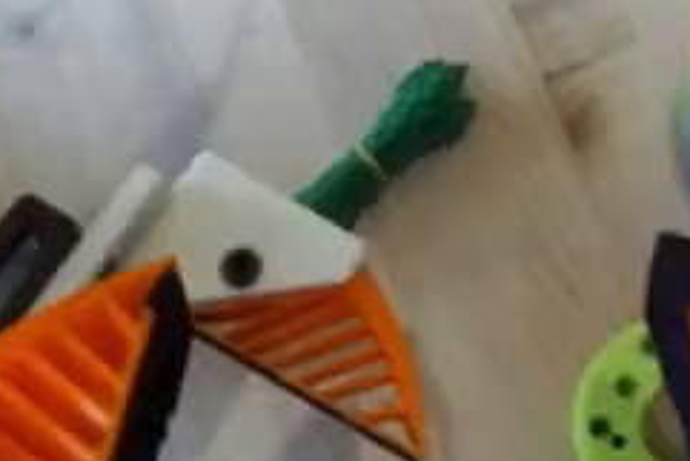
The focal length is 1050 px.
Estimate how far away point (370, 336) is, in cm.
26.8
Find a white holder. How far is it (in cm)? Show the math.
Position in the image: (227, 239)
Edges: (165, 204), (303, 285)
Apparent span = sqrt((303 - 165)^2 + (285 - 204)^2) = 160 px
Actual span ≈ 4.1 cm
Depth = focal length * actual span / apparent span = 1050 * 4.1 / 160 = 26.9 cm
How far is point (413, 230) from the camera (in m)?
0.445
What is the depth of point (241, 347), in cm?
27.2
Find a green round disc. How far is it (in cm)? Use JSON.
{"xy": [637, 433], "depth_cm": 40.3}
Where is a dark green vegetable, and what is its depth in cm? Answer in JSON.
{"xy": [393, 133], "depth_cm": 42.6}
